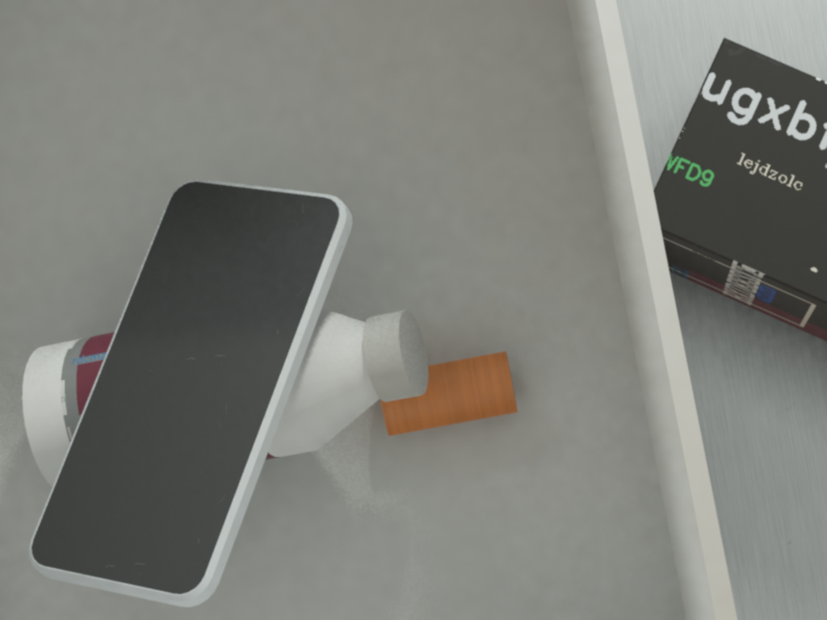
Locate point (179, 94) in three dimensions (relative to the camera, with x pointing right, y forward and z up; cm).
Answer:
(-8.8, 101.7, 8.1)

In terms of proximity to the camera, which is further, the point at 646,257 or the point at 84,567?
the point at 84,567

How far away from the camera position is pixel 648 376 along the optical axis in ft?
2.998

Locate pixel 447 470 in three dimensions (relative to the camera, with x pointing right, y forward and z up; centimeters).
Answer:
(1.2, 99.1, -5.9)

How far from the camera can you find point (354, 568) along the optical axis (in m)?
0.988

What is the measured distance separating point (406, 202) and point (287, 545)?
5.28 inches

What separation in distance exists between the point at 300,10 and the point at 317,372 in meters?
0.163

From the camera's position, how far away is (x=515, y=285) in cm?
99.9

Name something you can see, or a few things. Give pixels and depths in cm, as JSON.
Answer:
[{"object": "cylinder", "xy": [455, 395], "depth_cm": 97.2}]

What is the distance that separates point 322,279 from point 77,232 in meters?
0.133

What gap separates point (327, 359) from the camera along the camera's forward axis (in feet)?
3.041

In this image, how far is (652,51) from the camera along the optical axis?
101.0 centimetres

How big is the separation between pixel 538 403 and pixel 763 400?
3.24 inches

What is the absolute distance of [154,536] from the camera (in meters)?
0.897

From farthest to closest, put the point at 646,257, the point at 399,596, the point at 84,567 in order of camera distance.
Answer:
1. the point at 399,596
2. the point at 84,567
3. the point at 646,257

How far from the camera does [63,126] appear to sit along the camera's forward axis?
101.8 cm

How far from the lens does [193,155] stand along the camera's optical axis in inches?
39.90

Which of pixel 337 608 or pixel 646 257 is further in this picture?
pixel 337 608
